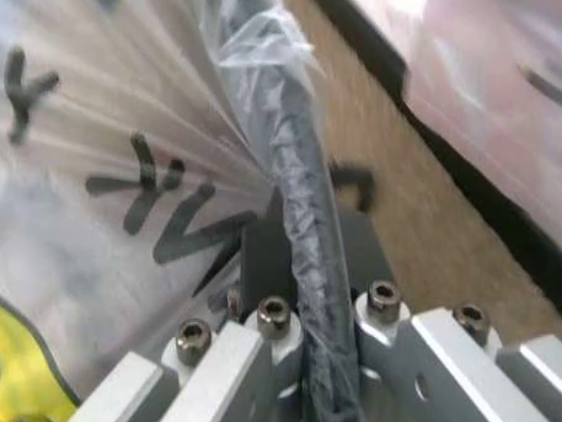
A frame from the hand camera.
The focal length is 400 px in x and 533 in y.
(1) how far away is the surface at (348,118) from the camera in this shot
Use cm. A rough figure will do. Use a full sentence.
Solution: The z-distance from the camera to the surface at (348,118) is 45cm.
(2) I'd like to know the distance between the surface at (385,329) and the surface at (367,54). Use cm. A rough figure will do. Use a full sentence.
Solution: The real-world distance between the surface at (385,329) and the surface at (367,54) is approximately 40cm.
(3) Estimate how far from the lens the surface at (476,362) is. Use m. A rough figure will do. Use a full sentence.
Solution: Relative to the camera, the surface at (476,362) sits at a depth of 0.07m.
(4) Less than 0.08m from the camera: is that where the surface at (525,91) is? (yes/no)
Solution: no
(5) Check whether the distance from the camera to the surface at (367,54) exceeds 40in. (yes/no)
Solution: no
